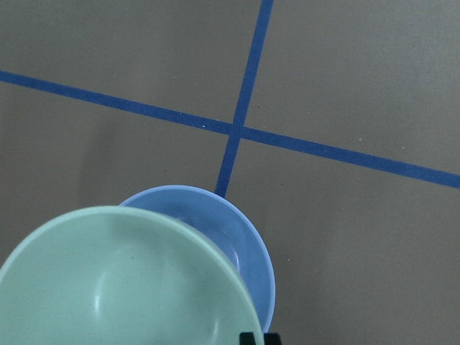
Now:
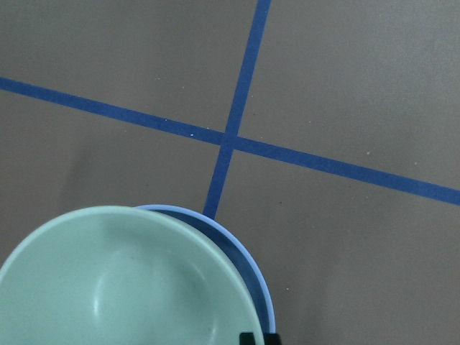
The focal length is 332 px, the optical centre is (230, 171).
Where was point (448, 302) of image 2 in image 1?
[432, 271]
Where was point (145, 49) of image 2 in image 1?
[161, 50]
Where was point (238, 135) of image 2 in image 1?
[245, 125]
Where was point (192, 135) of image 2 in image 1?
[203, 126]
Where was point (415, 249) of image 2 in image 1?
[403, 224]
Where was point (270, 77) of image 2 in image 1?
[273, 73]
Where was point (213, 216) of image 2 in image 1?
[224, 196]
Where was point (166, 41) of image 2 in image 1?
[180, 43]
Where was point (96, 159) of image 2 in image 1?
[120, 149]
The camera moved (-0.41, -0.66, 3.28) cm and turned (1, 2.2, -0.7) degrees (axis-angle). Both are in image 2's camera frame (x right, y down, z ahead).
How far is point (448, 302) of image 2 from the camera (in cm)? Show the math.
In image 1: (432, 271)
Lens distortion: small
Corrected for the turn = (432, 271) rotated by (-1, -2.2, 0.7) degrees = (415, 277)
Disparity in x = 415 - 448 = -33 px
Pixels from centre = 415 - 230 = 185 px
Depth = (focal length * move right - pixels from centre * move ahead) / disparity = (332 * (-0.41) - 185 * 3.28) / (-33) = (-136.12 - 606.8) / (-33) = -742.92 / (-33) = 22.5 cm
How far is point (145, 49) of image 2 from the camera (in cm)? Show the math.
In image 1: (161, 50)
Lens distortion: small
Corrected for the turn = (161, 50) rotated by (-1, -2.2, 0.7) degrees = (150, 55)
Disparity in y = 55 - 49 = 6 px, too small to triangulate
Depth by eye ≈ 26.5 cm
